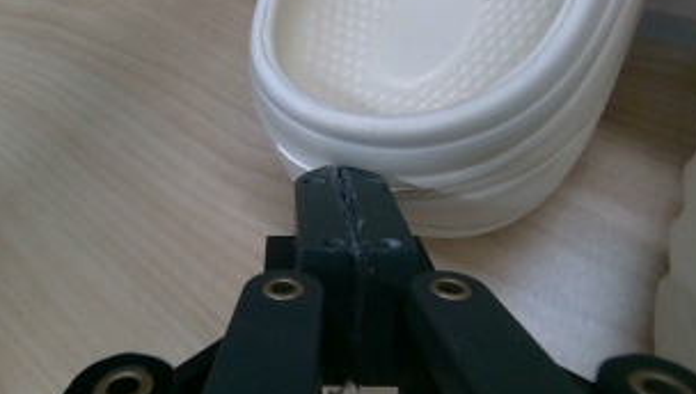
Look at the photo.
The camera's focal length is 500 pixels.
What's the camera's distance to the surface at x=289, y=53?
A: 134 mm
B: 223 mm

A: 134 mm

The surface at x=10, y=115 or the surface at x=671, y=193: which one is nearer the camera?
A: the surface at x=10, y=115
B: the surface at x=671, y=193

B: the surface at x=671, y=193

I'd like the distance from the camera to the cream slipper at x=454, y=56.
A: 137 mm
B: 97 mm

A: 137 mm

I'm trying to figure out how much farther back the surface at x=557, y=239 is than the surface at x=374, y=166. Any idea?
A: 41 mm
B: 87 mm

A: 41 mm

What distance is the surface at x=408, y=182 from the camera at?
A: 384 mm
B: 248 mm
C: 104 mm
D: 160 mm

C: 104 mm

